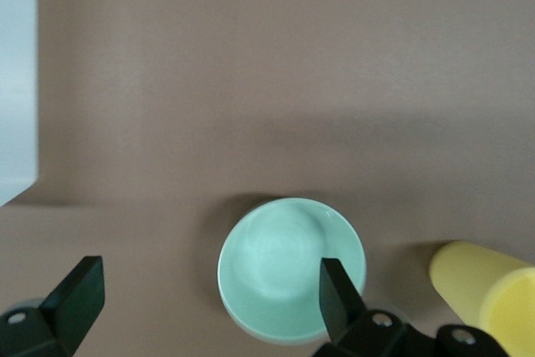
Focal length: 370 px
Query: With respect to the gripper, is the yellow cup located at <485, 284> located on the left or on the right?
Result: Right
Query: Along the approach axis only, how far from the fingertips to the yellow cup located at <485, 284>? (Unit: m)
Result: 0.107 meters
